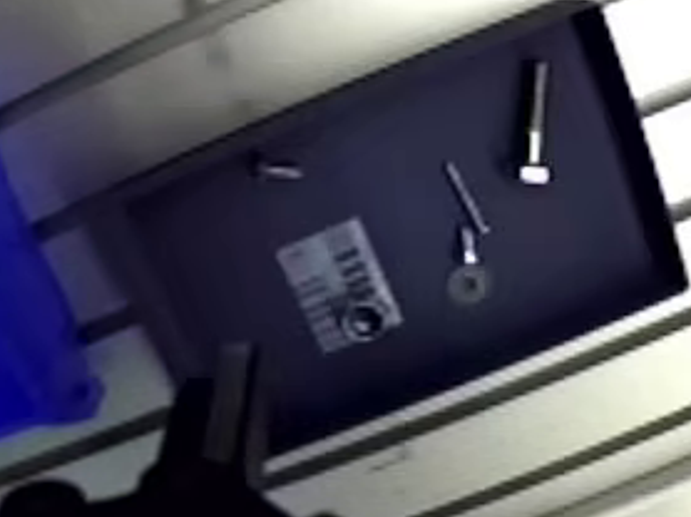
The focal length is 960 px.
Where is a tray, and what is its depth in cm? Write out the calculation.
Position in the image: (622, 210)
Edge pixels: (157, 337), (642, 137)
Span in the image = √((642 - 157)² + (337 - 137)²) = 525 px
Real span ≈ 20.8 cm
Distance = focal length × real span / span in the image = 960 × 20.8 / 525 = 38.0 cm
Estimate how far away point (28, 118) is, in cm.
37.6
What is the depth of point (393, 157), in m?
0.376
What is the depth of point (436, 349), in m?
0.404
